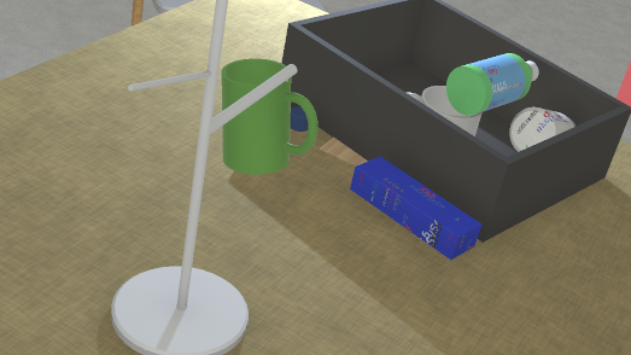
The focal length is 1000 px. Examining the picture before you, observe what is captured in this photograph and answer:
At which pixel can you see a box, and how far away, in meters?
(415, 207), 1.226 meters

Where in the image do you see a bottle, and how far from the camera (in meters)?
(490,83), 1.325 meters

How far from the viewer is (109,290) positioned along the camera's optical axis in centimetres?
106.4

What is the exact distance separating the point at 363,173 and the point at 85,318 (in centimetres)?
41.1

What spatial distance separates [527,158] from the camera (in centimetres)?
121.8

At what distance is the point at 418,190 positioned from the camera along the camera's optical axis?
1259 millimetres

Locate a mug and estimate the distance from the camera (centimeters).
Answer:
(262,121), 101.5 centimeters

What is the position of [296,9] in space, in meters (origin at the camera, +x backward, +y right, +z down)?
(-1.740, -0.033, -0.292)

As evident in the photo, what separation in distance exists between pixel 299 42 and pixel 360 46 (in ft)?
0.521

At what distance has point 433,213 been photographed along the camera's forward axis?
122.2cm

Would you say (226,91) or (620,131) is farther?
(620,131)

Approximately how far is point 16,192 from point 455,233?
514mm

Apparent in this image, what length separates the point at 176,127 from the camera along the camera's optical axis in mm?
1353

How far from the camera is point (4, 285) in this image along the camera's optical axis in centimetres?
104.5

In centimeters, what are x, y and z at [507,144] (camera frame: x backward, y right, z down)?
(-146.9, 28.6, -5.0)

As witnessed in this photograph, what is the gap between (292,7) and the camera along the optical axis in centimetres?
174.2

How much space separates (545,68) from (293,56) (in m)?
0.373

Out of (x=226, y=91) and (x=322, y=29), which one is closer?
(x=226, y=91)

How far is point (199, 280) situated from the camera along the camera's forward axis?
3.541 feet

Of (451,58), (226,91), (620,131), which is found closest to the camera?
(226,91)
